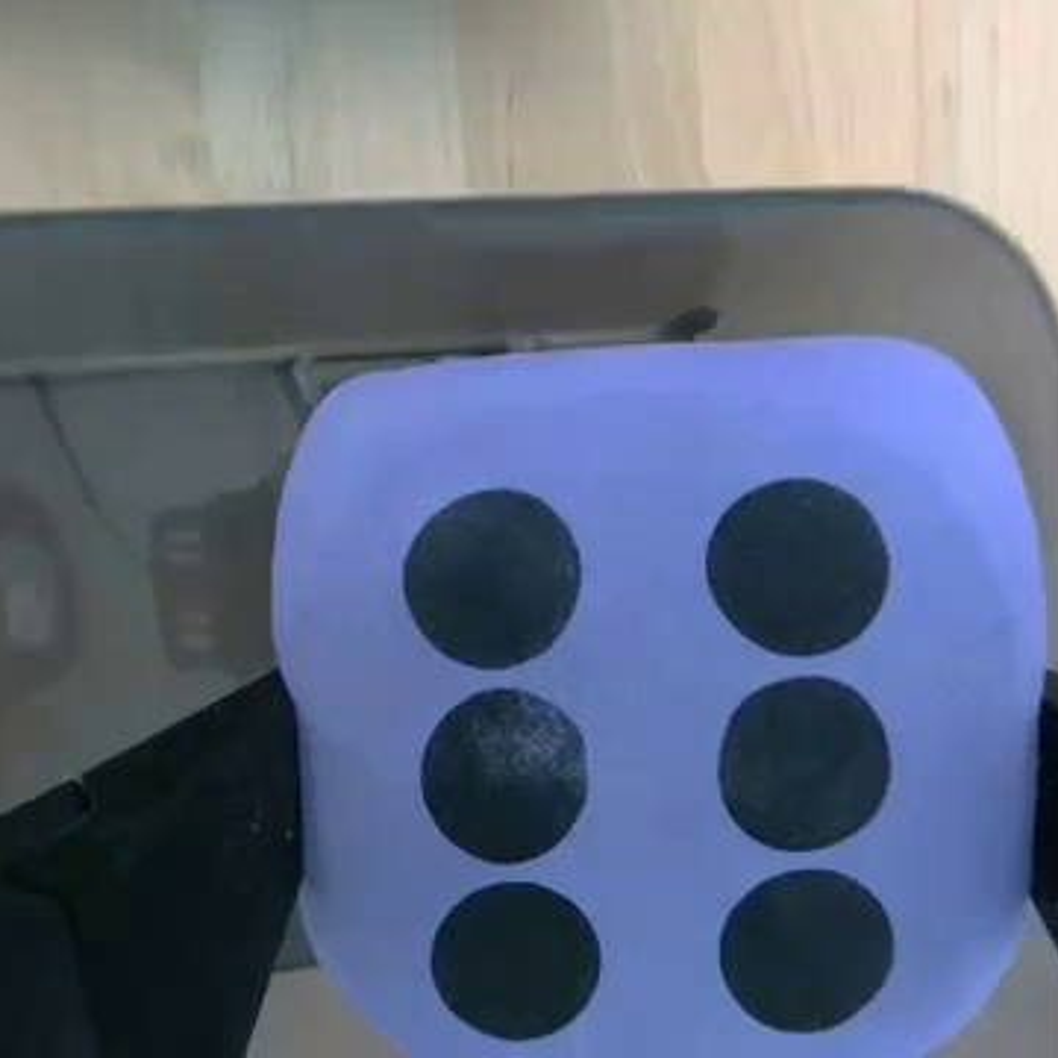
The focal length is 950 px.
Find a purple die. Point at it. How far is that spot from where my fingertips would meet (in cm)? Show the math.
Where the fingertips would meet: at (648, 696), depth ≈ 10.9 cm
Purple die: at (659, 615), depth ≈ 8.6 cm
Ahead = object depth - fingertip depth = 8.6 - 10.9 = -2.3 cm
Right of the fingertips ≈ -0.1 cm
Down from the fingertips ≈ -1.1 cm
Total distance = sqrt(ahead^2 + right^2 + down^2) = sqrt((-2.3)^2 + (-0.1)^2 + (-1.1)^2) = 2.6 cm
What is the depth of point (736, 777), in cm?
8.7
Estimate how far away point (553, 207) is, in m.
0.18
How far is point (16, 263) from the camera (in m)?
0.17
